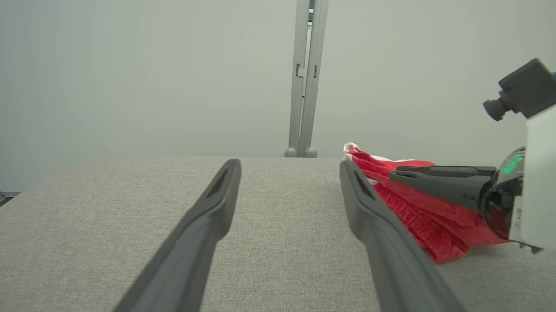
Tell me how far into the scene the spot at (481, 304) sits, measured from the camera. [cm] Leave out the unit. 20.9
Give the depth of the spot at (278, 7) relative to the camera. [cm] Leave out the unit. 60.4
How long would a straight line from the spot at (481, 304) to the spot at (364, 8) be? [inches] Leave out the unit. 26.1
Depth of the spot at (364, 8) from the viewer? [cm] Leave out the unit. 61.2
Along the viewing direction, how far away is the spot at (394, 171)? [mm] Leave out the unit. 258
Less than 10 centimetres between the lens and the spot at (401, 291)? yes
